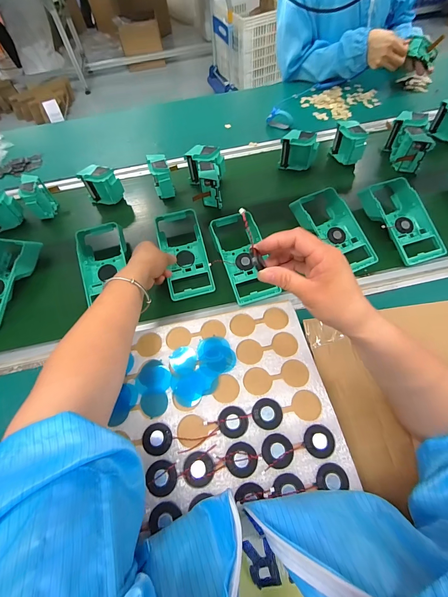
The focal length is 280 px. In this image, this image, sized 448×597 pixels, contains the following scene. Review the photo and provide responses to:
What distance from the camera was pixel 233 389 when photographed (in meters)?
0.353

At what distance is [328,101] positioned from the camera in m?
0.834

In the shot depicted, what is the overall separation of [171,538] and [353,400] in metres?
0.289

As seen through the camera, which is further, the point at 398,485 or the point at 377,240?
the point at 377,240

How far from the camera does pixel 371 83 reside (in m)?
0.884

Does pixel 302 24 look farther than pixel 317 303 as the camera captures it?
Yes

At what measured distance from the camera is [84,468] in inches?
8.69

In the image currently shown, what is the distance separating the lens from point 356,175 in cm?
71.0

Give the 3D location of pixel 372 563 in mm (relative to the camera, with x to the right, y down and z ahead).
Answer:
(109, 194, 207)

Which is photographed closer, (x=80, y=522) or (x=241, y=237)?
(x=80, y=522)

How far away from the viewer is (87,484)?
21.4 cm

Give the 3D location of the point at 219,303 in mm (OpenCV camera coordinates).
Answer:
(-8, 9, 509)

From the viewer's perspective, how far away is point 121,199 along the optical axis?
2.181 feet

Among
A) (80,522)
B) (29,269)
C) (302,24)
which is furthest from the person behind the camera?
(302,24)

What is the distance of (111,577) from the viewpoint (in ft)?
0.571

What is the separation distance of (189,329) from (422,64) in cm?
99.8

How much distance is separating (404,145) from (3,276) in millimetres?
896

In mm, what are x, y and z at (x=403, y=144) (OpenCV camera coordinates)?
(406, -347, 640)

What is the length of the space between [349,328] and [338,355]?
173 millimetres

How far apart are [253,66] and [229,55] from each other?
0.194 m

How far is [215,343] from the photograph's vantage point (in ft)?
1.245

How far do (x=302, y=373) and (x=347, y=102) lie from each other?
858 millimetres

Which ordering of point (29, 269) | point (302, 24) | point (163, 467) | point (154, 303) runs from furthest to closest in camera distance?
point (302, 24), point (29, 269), point (154, 303), point (163, 467)
